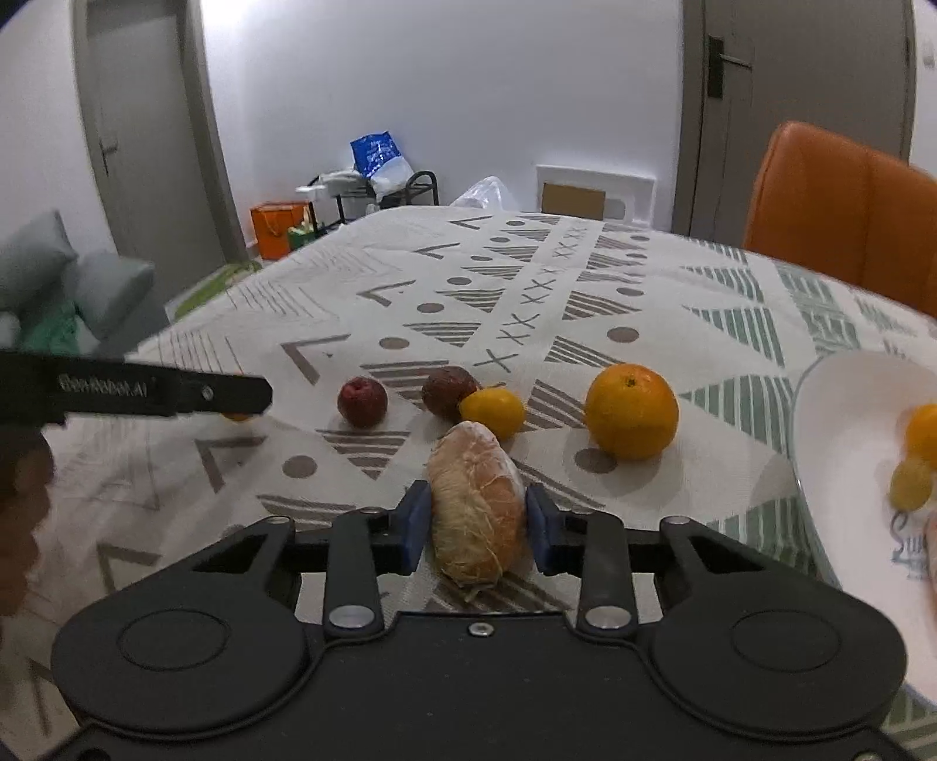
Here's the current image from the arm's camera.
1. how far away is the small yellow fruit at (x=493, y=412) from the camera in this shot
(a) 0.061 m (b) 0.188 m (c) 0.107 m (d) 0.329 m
b
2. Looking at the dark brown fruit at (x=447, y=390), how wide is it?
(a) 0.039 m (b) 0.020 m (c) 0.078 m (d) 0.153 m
b
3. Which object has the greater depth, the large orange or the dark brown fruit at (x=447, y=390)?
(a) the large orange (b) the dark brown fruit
b
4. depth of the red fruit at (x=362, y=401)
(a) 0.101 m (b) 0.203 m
b
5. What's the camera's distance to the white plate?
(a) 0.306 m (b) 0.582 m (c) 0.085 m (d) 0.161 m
d
